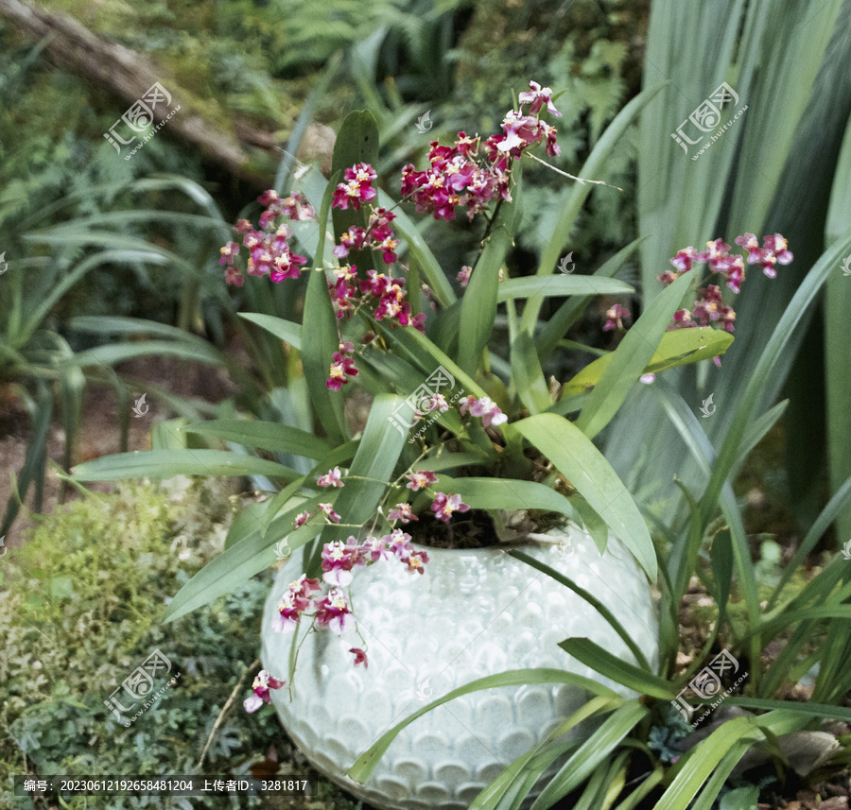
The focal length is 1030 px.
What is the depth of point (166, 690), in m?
0.65
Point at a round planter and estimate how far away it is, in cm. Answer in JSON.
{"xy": [446, 658], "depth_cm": 52.5}
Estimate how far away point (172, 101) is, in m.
0.91
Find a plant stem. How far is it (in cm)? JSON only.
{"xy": [225, 710], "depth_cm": 64.1}
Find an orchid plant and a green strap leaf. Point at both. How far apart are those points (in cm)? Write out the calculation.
Orchid plant: at (440, 370), depth ≈ 53.4 cm
Green strap leaf: at (466, 689), depth ≈ 49.8 cm
Gap across the image ≈ 15.6 cm
Depth gap = 53.4 − 49.8 = 3.6 cm
Straight-line distance = √(gap across the image² + depth gap²) = √(15.6² + 3.6²) = 16.0 cm
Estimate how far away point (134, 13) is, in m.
0.96
